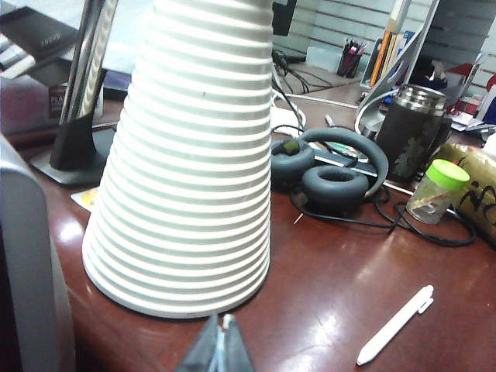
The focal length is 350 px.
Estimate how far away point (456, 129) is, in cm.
106.2
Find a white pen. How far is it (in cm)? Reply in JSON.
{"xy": [395, 326], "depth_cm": 30.3}
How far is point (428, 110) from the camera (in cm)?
53.6
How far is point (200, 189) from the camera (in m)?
0.247
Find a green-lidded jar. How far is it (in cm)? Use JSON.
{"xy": [438, 190], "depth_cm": 47.7}
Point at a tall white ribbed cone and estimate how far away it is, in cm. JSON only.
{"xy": [187, 155], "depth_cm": 23.8}
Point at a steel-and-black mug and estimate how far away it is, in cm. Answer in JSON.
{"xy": [407, 132], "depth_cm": 55.7}
